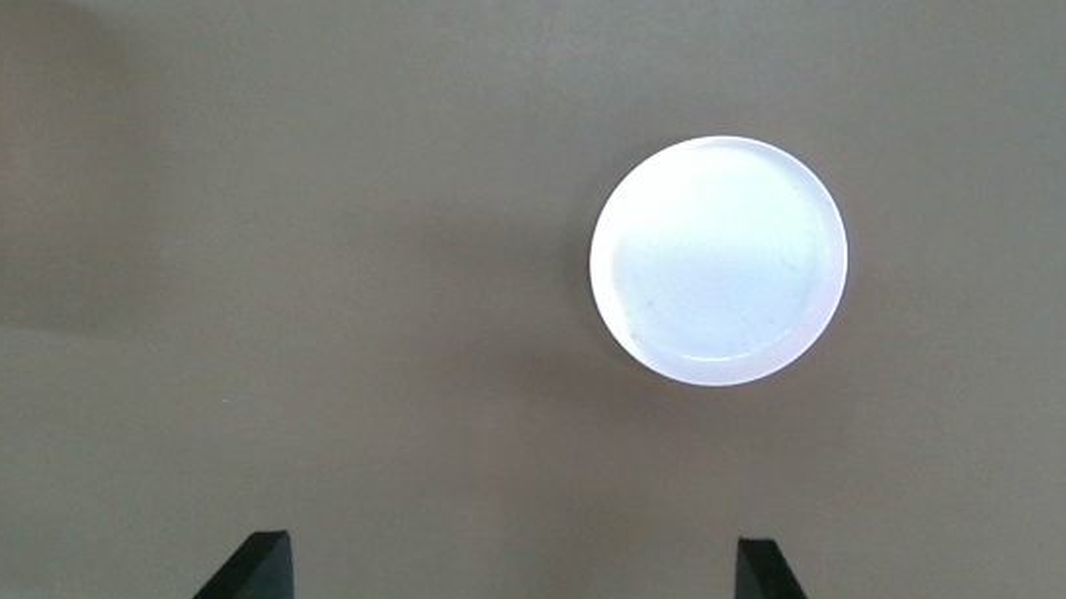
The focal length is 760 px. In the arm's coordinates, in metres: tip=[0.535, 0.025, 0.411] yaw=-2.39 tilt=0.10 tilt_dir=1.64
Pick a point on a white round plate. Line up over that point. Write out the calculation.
White round plate: pixel (717, 260)
Where the gripper would land: (587, 251)
Gap right in the image ≈ 0.097 m
Gap up in the image ≈ -0.007 m
Image right, in the arm's axes = (cos(yaw), sin(yaw)) = (cos(-2.39), sin(-2.39)) = (-0.731, -0.683)
Image up, in the arm's axes = (-sin(yaw), cos(yaw)) = (0.683, -0.731)
Move = gap right × image right + gap up × image up = 0.097 × (-0.731, -0.683) + (-0.007) × (0.683, -0.731) = (-0.076, -0.061) m
New position = tip + move = (0.535, 0.025) + (-0.076, -0.061) = (0.459, -0.036) m
Length of the move = √((-0.076)² + (-0.061)²) = 0.097 m
Lined up to begin with (within 0.02 m)? 0.097 ≥ 0.02, so no
